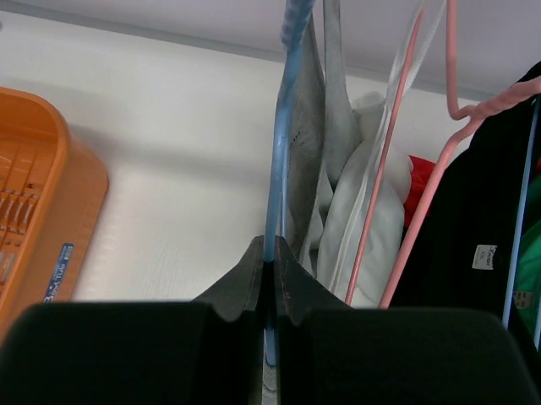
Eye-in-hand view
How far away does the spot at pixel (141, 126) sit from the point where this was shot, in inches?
22.8 in
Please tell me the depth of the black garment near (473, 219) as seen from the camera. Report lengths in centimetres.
29.1 cm
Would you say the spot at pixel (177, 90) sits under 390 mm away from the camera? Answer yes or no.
no
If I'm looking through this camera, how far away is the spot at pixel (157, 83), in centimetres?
60.0 cm
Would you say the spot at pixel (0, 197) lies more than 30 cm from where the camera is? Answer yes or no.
yes
